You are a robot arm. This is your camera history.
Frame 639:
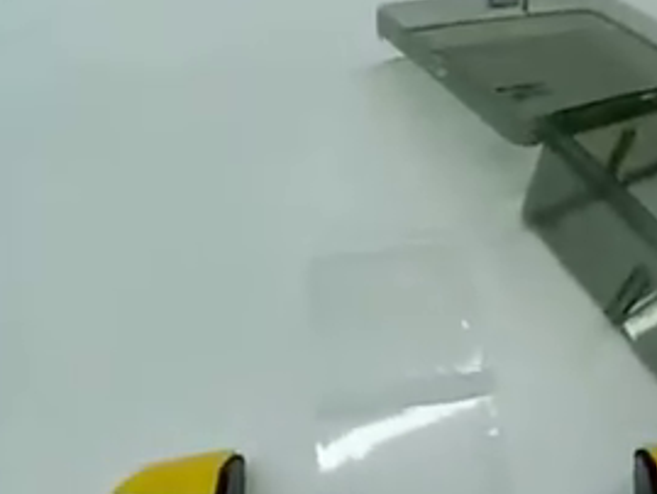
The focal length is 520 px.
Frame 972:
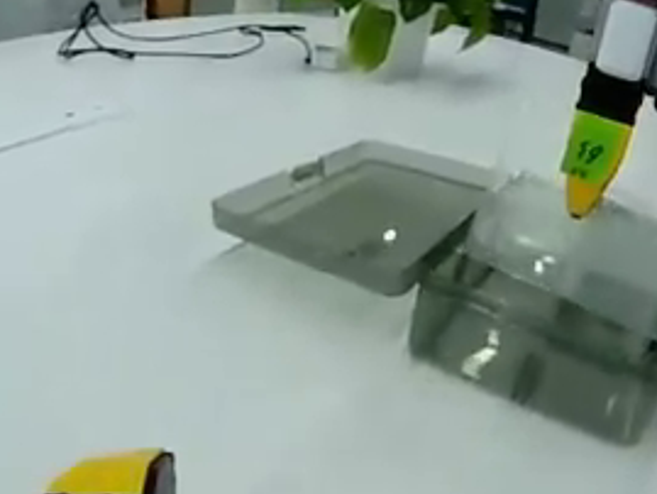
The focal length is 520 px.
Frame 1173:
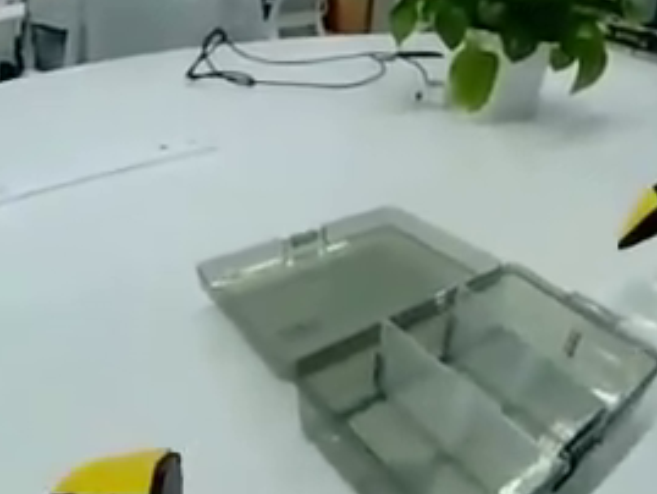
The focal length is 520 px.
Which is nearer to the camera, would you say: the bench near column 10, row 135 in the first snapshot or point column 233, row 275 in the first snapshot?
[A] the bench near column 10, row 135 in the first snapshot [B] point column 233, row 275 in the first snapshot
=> [B]
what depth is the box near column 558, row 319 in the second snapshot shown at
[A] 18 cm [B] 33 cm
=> [A]
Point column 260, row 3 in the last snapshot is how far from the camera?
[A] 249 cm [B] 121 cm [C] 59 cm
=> [B]
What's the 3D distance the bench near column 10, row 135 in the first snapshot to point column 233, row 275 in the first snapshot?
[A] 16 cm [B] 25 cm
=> [A]
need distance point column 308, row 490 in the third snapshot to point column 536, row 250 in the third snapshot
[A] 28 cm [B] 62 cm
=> [A]
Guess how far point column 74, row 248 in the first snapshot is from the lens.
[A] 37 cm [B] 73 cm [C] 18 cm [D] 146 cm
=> [C]
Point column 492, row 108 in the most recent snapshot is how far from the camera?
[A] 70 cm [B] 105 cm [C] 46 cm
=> [A]
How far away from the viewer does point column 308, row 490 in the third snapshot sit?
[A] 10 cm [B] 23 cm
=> [B]
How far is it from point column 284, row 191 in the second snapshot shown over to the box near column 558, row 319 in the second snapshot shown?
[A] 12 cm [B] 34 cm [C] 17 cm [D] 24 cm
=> [C]
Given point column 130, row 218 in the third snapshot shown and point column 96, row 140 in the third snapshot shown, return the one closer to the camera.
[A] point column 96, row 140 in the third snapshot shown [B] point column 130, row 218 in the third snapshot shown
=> [B]
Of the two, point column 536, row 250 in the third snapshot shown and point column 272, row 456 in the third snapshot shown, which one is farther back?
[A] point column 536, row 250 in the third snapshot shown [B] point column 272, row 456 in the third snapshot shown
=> [A]
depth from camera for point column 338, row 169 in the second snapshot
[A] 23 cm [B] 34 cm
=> [B]
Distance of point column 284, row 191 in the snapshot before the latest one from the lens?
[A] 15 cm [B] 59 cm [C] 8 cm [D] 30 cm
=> [D]
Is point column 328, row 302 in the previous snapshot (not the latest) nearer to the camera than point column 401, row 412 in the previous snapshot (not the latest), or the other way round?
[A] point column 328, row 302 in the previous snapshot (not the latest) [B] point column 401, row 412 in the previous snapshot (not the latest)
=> [B]
